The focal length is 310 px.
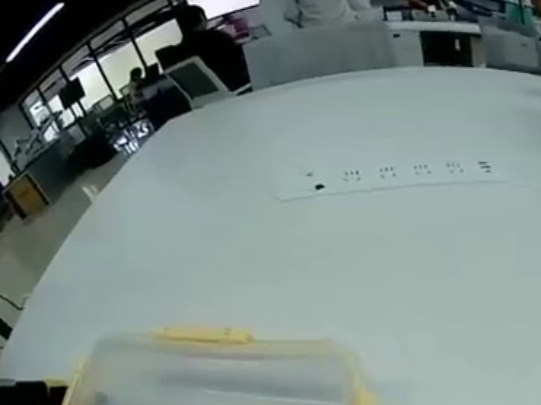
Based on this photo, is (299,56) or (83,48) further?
(83,48)

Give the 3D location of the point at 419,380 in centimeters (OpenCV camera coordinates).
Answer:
(9.6, 10.8, 15.3)

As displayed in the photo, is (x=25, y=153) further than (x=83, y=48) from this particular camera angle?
No

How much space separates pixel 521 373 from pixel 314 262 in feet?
0.638

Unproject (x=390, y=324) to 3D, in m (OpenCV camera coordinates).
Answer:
(0.086, 0.084, 0.194)

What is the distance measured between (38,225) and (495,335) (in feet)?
14.879

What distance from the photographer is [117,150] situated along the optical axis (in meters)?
4.183

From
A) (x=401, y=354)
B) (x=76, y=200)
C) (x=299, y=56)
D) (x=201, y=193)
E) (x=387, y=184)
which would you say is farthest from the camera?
(x=76, y=200)

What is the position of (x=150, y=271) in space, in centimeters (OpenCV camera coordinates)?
(-14.0, 7.6, 33.2)

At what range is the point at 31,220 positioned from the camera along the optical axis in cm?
368.4

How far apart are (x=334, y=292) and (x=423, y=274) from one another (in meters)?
0.075

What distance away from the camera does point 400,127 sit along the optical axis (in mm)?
443

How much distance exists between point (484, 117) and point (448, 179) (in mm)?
236

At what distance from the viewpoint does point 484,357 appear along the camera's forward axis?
148mm

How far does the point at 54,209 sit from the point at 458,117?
174.97 inches

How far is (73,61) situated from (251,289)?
5.985m

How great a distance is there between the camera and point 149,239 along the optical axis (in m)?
0.390

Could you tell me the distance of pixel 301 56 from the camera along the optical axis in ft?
2.713

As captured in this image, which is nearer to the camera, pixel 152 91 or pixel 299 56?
pixel 299 56

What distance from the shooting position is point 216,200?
0.412m

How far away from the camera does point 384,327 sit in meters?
0.194

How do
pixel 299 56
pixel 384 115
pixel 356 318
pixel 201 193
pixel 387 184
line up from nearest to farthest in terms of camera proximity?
pixel 356 318, pixel 387 184, pixel 201 193, pixel 384 115, pixel 299 56

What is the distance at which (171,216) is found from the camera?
42.0 cm
